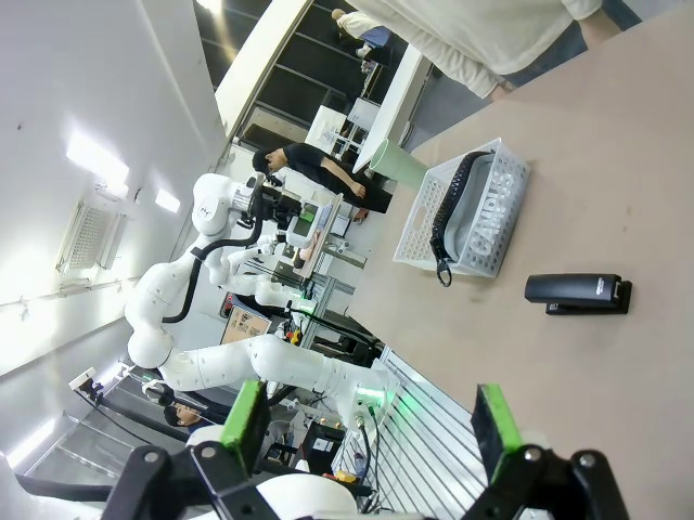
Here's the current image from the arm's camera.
closer to viewer the stapler at pixel (x=577, y=294) vs the surface at (x=196, y=54):
The stapler at pixel (x=577, y=294)
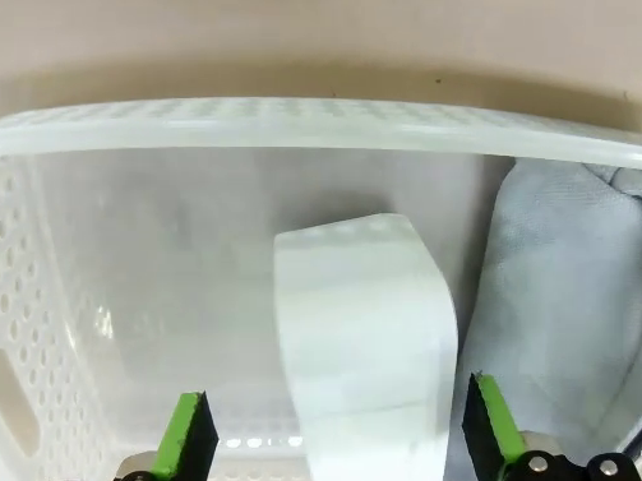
closer to viewer the box at pixel (x=365, y=352) vs the surface at (x=161, y=391):
The box at pixel (x=365, y=352)
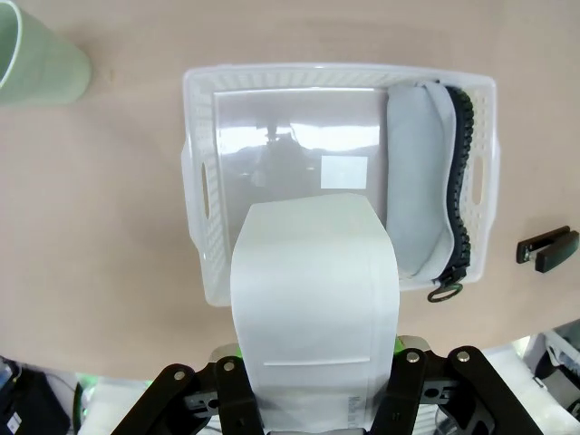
closer to viewer the shallow white perforated plastic basket at pixel (x=192, y=119) vs the surface at (x=65, y=148):
The shallow white perforated plastic basket at pixel (x=192, y=119)
